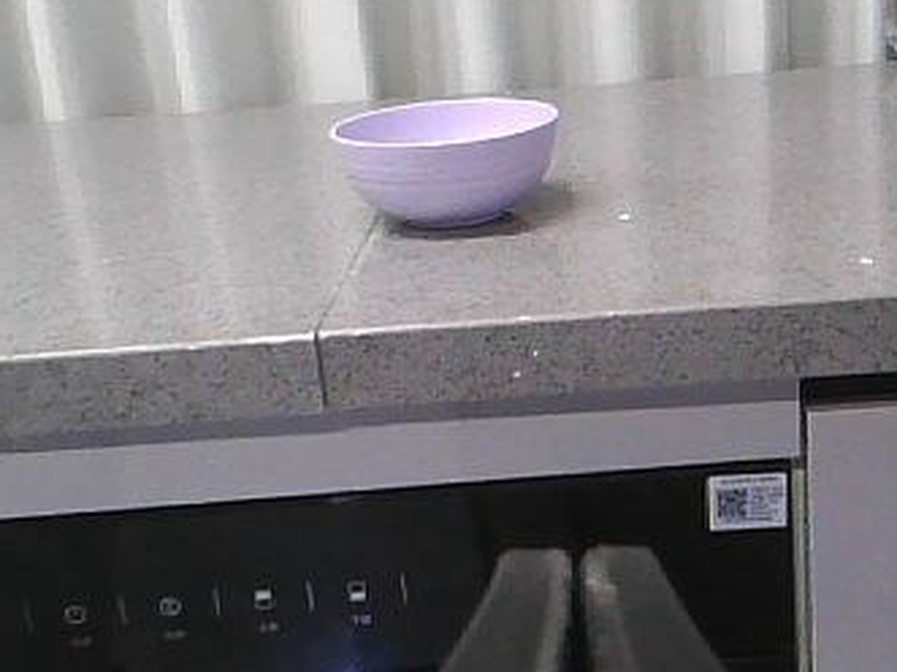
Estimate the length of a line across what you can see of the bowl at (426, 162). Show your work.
True span ≈ 11.5 cm
Endpoints: (345, 162), (548, 162)
Span in pixels = 548 - 345 = 203 px
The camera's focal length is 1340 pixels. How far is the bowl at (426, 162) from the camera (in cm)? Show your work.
Distance = focal length * true span / span in pixels = 1340 * 11.5 / 203 = 75.9 cm
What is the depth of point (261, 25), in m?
1.26
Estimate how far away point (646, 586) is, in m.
0.11
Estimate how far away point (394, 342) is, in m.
0.63
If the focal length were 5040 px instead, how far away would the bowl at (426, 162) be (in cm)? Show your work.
Distance = focal length * true span / span in pixels = 5040 * 11.5 / 203 = 285.5 cm
